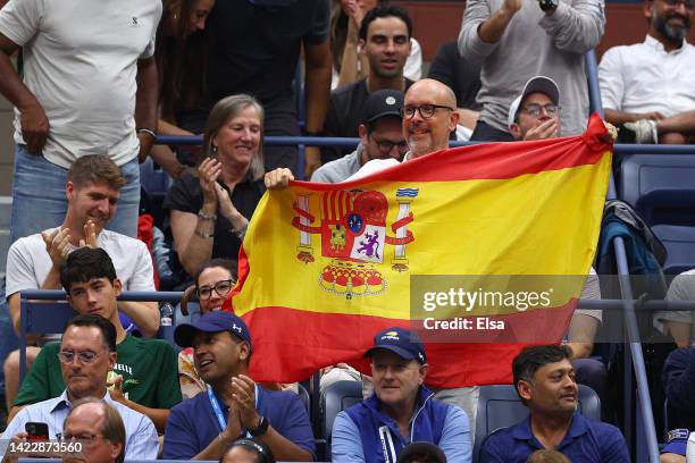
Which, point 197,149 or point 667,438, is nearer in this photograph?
point 667,438

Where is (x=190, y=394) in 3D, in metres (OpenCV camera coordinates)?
(-0.81, 0.84, 18.50)

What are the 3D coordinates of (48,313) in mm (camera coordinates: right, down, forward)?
(-1533, 422, 18406)

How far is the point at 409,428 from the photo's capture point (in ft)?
55.7

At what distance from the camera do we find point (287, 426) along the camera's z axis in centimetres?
1702

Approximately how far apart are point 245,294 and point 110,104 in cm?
301

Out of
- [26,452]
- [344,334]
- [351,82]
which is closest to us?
[26,452]

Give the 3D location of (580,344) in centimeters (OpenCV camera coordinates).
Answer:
(127, 61, 1952)

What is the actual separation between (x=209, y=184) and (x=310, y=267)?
2.43 metres

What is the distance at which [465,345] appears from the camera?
17687 mm

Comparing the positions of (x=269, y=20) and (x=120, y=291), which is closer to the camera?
(x=120, y=291)

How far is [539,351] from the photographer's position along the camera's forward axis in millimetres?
17250

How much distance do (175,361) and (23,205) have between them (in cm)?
268

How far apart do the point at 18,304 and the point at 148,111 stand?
11.4 ft

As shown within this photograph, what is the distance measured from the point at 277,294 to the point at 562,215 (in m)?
1.51

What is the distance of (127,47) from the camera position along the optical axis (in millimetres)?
21172

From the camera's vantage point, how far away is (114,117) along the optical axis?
69.0 ft

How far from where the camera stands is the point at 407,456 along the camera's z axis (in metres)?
15.6

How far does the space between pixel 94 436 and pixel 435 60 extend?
9.74m

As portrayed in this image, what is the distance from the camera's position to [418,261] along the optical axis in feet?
59.3

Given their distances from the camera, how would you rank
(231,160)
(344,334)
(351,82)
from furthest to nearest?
(351,82) > (231,160) > (344,334)

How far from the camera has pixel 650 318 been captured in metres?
19.0
